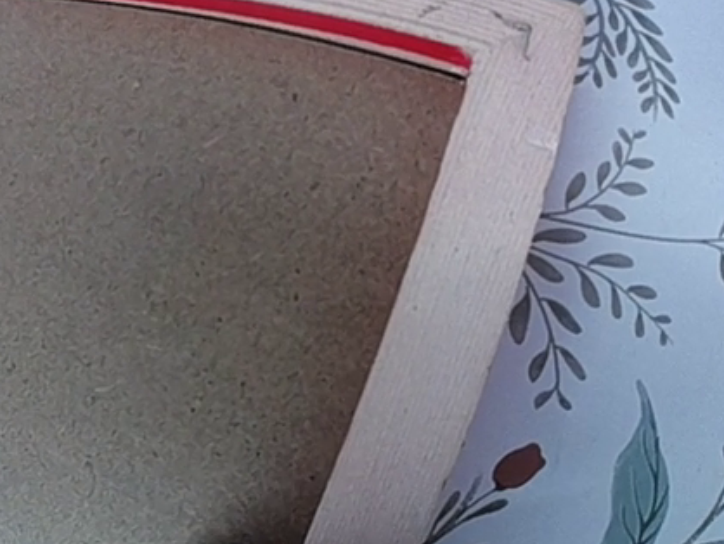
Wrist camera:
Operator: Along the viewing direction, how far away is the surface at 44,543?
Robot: 3.8 inches
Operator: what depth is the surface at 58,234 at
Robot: 4.0 inches
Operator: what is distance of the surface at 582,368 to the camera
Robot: 3.9 inches
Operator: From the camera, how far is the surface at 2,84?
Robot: 4.2 inches
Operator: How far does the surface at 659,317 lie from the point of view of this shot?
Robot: 3.8 inches
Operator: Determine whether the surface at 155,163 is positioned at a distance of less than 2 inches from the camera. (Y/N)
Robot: N
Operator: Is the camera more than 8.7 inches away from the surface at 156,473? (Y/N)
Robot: N
